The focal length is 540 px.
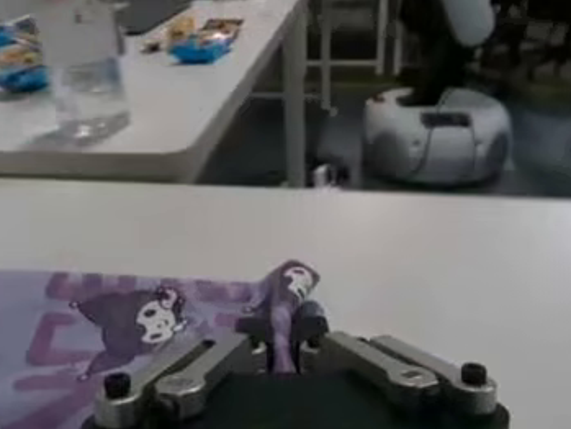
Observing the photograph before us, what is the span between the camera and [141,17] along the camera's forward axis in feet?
3.489

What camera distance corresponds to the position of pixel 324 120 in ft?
9.190

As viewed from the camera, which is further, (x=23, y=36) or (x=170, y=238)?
(x=23, y=36)

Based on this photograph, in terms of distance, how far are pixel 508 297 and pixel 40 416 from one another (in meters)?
0.240

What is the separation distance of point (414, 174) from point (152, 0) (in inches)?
44.59

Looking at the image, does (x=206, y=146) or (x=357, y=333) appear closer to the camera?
(x=357, y=333)

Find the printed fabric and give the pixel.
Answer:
(292, 298)

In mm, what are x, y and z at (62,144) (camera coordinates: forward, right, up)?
(519, -210, 65)

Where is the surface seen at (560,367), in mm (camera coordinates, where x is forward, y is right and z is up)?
(250, 130, -72)

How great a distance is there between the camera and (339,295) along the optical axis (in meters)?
0.304

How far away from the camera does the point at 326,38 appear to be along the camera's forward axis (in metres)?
2.821

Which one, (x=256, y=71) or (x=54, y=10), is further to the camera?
(x=256, y=71)

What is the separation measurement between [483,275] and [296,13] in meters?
1.040

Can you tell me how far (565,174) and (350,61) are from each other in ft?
6.034

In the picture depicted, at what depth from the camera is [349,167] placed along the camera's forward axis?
2.265m

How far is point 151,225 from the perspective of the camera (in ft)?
1.252

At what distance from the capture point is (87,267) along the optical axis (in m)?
0.340

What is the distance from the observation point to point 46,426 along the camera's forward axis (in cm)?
21.7
